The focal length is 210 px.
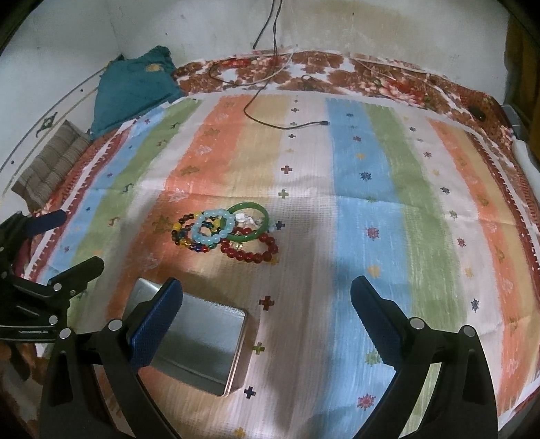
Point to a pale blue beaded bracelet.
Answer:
[212,227]

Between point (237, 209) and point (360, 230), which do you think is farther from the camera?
point (237, 209)

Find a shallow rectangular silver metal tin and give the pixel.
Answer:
[201,342]

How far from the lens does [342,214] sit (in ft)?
0.991

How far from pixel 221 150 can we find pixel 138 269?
0.923 feet

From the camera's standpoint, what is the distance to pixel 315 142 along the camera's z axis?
1.334 ft

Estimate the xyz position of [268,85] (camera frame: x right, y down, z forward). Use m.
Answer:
(-0.003, -0.438, 0.600)

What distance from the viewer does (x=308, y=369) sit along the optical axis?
0.189m

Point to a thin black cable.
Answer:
(286, 128)

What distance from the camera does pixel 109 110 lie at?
1.885 feet

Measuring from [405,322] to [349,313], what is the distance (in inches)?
6.97

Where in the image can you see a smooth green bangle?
(260, 208)

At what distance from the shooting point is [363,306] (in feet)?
0.308

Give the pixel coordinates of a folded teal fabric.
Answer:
(135, 83)

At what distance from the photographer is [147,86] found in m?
0.604

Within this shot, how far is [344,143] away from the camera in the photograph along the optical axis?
399 mm

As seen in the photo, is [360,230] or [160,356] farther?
[360,230]

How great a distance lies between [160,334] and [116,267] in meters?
0.282

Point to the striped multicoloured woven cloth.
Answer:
(357, 189)

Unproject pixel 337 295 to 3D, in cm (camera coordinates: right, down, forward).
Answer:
(8.2, 9.2, 23.8)

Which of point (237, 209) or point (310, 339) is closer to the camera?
point (310, 339)

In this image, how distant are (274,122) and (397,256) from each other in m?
0.382

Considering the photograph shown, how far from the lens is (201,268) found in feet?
0.910
